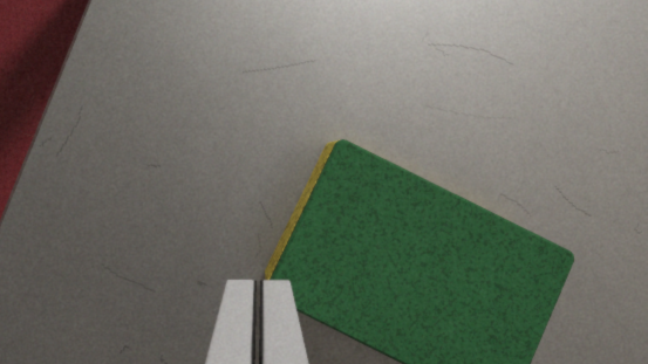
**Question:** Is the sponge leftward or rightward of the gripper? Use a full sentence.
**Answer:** The sponge is positioned to the gripper's right.

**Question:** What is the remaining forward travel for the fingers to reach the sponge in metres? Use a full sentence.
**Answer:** The fingertips would draw level with the sponge after a forward move of 0.051 m.

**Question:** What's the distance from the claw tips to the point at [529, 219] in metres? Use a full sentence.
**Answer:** Distance from the claw tips to the point at [529, 219] is estimated at 0.149 m.

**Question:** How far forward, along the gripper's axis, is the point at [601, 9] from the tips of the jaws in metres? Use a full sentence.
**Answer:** Counting only the direction the gripper points, the point at [601, 9] is ahead of the jaw tips by 0.109 m.

